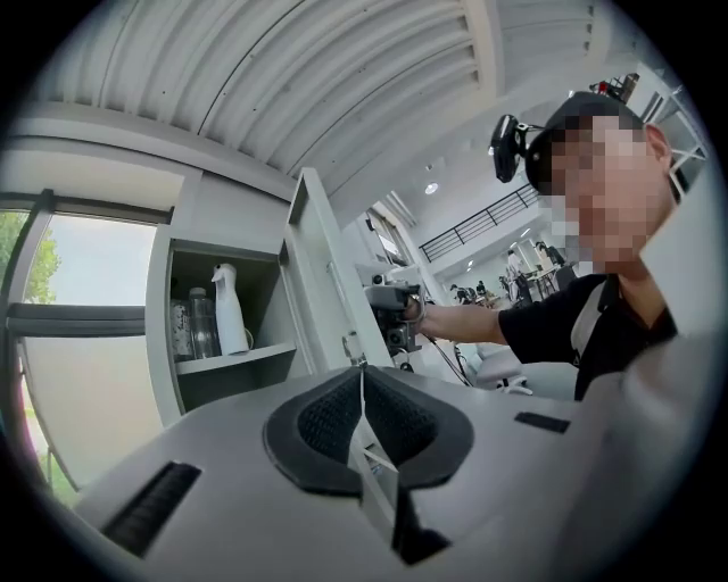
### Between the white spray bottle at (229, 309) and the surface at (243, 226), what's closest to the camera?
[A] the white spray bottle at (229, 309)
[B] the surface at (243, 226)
[A]

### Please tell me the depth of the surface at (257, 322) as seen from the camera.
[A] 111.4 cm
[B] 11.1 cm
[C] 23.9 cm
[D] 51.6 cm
[D]

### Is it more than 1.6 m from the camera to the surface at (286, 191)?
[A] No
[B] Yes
[A]

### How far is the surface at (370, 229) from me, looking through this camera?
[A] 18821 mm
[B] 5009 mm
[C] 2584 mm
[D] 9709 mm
[C]

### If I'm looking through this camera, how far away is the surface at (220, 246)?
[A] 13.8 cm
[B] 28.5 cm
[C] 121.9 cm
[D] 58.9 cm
[B]

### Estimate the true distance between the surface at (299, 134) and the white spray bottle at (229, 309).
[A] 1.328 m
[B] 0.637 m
[A]

